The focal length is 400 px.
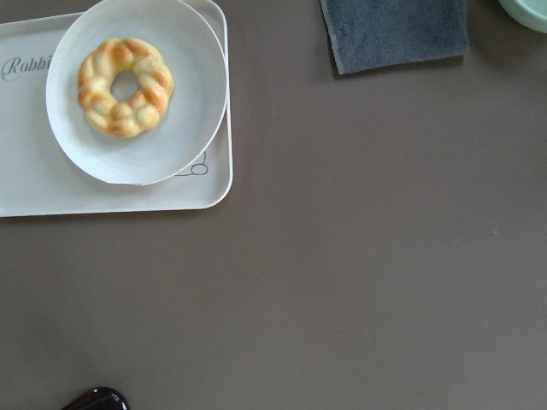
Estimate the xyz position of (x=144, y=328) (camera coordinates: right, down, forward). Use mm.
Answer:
(-138, 133, 421)

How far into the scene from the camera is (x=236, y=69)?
1.349 feet

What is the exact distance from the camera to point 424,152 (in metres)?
0.38

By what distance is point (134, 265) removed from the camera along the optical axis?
0.43 m

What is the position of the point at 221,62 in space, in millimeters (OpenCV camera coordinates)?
(-52, -138, 388)

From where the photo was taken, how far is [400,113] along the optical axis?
1.258ft

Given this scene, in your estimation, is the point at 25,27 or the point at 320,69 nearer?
the point at 320,69

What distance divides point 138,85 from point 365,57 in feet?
0.78

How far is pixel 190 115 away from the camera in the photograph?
0.41 meters

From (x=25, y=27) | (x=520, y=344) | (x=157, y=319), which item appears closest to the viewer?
(x=520, y=344)

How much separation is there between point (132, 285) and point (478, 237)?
352mm

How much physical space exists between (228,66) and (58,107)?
18.9 centimetres

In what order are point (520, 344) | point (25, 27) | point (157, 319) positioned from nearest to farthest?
point (520, 344)
point (157, 319)
point (25, 27)

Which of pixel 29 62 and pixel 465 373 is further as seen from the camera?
pixel 29 62

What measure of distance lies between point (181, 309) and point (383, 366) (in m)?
0.21

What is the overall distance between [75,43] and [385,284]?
16.03 inches

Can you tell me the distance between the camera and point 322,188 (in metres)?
0.39

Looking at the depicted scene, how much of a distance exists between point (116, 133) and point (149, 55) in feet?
0.28

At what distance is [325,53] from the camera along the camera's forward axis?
1.303 ft

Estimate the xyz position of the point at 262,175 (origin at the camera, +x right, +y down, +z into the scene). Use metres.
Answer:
(-0.012, -0.029, 0.404)

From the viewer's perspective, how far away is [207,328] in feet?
1.34

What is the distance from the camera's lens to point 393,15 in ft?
1.25

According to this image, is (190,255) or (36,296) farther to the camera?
(36,296)
